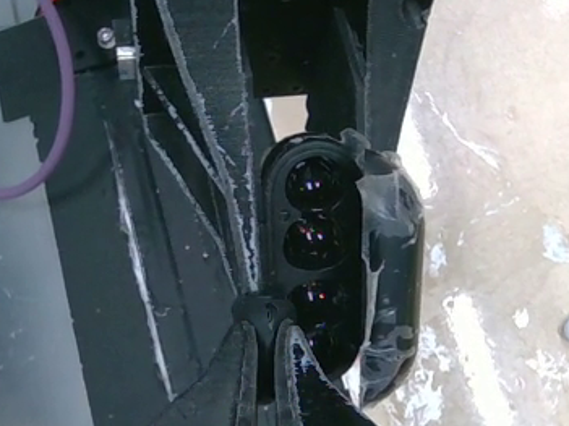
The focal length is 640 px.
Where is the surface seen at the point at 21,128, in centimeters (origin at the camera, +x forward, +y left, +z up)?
(41.6, 17.1, 5.5)

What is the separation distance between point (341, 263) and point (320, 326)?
1.7 cm

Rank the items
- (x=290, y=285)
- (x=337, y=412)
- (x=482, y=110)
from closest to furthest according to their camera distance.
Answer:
(x=337, y=412) → (x=290, y=285) → (x=482, y=110)

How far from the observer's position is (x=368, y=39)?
15.3cm

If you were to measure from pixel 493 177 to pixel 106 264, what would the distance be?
0.791ft

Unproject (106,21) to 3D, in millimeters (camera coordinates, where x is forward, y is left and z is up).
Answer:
(423, 117, 124)

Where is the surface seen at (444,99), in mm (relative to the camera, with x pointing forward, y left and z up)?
(402, -99, 70)

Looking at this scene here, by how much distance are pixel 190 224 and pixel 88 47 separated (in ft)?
0.450

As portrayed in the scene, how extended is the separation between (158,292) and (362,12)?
26.6cm

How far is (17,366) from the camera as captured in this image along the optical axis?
379 millimetres

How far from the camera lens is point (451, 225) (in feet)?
1.255

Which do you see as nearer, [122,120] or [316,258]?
[316,258]

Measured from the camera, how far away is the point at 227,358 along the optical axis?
11.5cm

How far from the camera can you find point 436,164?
392 millimetres

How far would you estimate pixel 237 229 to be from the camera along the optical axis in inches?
6.13

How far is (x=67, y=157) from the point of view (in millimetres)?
408

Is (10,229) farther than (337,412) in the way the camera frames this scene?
Yes

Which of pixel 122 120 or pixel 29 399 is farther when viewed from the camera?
pixel 122 120

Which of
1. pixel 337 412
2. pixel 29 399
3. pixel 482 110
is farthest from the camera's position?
pixel 482 110

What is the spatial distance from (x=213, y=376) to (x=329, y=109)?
95 millimetres

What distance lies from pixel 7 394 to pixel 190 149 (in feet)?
0.899

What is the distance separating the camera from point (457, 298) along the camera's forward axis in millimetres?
372

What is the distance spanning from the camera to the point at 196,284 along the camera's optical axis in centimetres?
38.2
